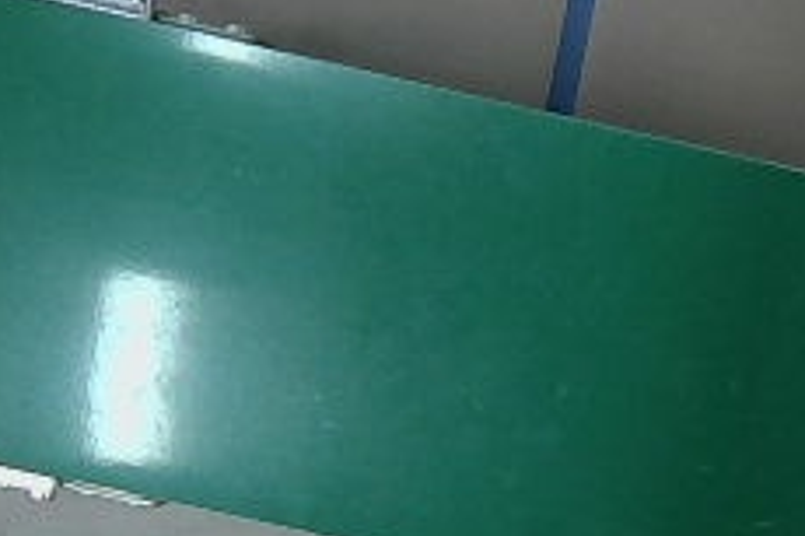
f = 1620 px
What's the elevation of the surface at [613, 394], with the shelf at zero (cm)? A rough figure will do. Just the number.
0

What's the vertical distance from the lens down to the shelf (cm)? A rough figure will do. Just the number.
52

